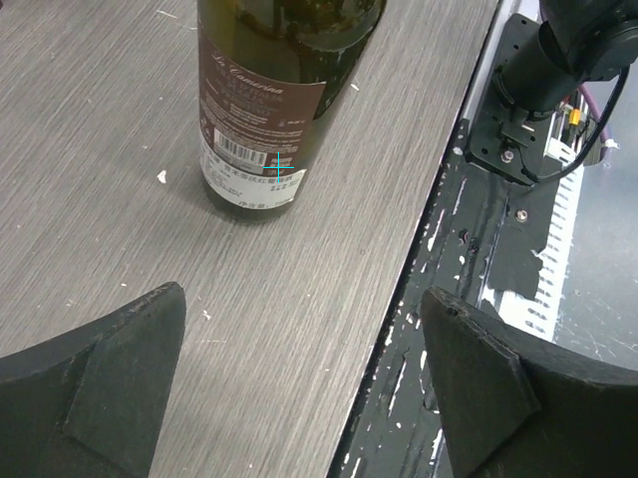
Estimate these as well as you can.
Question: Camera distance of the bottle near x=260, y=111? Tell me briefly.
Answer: Around 190 millimetres.

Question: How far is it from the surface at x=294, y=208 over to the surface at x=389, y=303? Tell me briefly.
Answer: I'd say 100 millimetres.

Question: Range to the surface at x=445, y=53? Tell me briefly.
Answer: Close to 424 millimetres.

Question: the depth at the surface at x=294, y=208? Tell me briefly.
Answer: Maybe 327 millimetres.

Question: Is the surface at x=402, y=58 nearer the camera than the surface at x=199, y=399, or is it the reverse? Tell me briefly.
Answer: The surface at x=199, y=399 sits closer.

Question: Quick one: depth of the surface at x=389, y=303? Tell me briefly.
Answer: The depth is 321 millimetres.

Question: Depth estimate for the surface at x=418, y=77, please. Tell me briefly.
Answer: Its depth is about 404 millimetres.

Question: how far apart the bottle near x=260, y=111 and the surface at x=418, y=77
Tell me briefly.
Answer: It comes to 263 millimetres.

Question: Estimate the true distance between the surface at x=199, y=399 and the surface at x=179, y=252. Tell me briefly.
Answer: The distance is about 98 millimetres.

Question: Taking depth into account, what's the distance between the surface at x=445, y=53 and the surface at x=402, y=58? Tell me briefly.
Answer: About 49 millimetres, straight-line.

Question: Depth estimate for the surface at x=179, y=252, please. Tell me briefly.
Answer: The depth is 295 millimetres.

